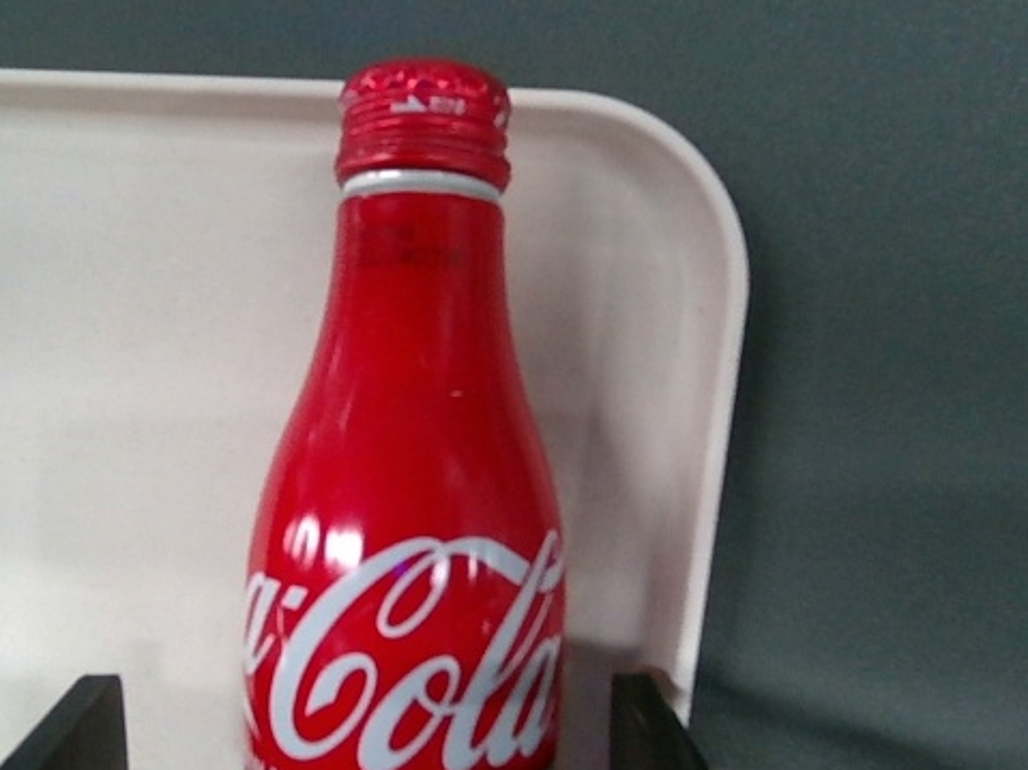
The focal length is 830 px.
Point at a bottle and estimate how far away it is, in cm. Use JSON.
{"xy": [404, 603], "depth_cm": 12.1}
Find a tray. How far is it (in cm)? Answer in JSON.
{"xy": [18, 299], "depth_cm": 19.0}
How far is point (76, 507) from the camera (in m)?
0.185
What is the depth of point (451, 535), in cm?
12.2
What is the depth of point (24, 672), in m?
0.187
